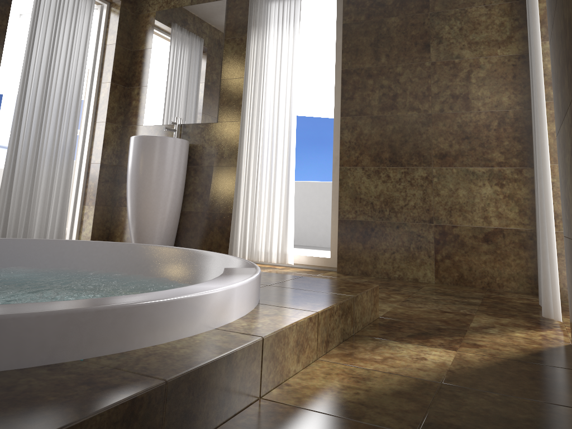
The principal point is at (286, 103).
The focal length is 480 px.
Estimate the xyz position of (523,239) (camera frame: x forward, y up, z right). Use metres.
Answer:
(2.82, -0.79, 1.38)

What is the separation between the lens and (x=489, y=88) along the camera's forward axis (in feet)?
10.1

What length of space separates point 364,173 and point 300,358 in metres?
2.13

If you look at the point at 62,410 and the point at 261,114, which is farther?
the point at 261,114

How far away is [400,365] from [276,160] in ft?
7.56

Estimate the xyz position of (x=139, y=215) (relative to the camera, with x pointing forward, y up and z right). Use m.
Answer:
(3.56, -0.82, -1.08)

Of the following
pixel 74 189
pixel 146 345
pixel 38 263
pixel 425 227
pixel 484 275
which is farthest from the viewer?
pixel 74 189

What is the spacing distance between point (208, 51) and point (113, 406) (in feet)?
11.7

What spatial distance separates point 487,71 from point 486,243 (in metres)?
1.07

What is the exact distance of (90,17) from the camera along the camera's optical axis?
13.2ft

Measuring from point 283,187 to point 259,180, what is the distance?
0.65ft

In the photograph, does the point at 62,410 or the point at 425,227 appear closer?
the point at 62,410

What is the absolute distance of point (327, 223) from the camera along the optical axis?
601 centimetres

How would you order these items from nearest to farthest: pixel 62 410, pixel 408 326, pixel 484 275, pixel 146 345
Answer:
pixel 62 410
pixel 146 345
pixel 408 326
pixel 484 275

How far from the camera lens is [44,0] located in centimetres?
364

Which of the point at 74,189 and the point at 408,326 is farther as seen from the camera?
the point at 74,189

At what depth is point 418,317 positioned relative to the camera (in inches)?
77.2

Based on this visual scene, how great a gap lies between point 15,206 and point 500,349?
312 cm

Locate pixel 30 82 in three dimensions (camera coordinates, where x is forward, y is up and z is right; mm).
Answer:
(3505, 149, -1856)

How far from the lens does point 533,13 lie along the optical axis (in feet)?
7.26

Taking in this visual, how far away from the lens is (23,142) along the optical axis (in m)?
3.42

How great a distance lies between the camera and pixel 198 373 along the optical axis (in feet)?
2.83

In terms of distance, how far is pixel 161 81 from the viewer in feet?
14.0
